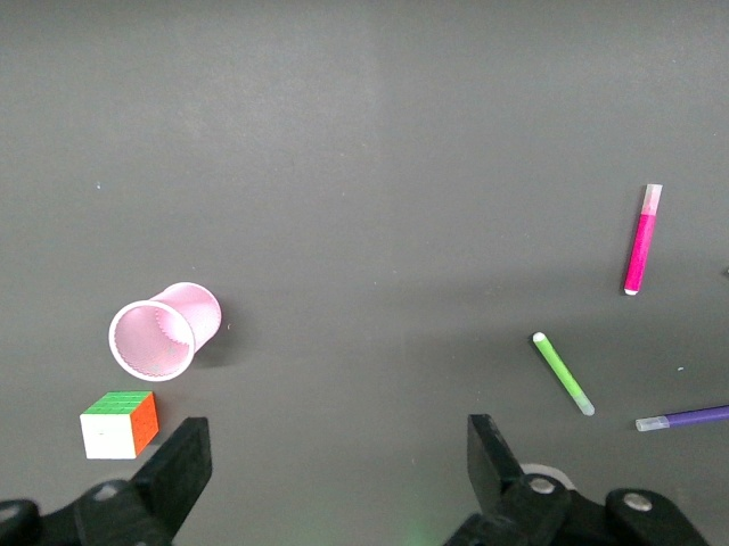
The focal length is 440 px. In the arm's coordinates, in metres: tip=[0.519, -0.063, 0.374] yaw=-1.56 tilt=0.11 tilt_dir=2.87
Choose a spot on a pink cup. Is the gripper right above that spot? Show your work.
Pink cup: pixel (157, 332)
Going straight down, the gripper lands at: (368, 270)
Error right in the picture ≈ -0.260 m
Error up in the picture ≈ -0.070 m
Picture right, in the arm's axes = (cos(yaw), sin(yaw)) = (cos(-1.56), sin(-1.56)) = (0.011, -1.000)
Picture up, in the arm's axes = (-sin(yaw), cos(yaw)) = (1.000, 0.011)
Move = error right × picture right + error up × picture up = -0.260 × (0.011, -1.000) + (-0.070) × (1.000, 0.011) = (-0.073, 0.259) m
Goal = tip + move = (0.519, -0.063) + (-0.073, 0.259) = (0.446, 0.196) m
Distance to move = √((-0.073)² + 0.259²) = 0.269 m
Lined up (within 0.02 m)? 0.269 ≥ 0.02, so no
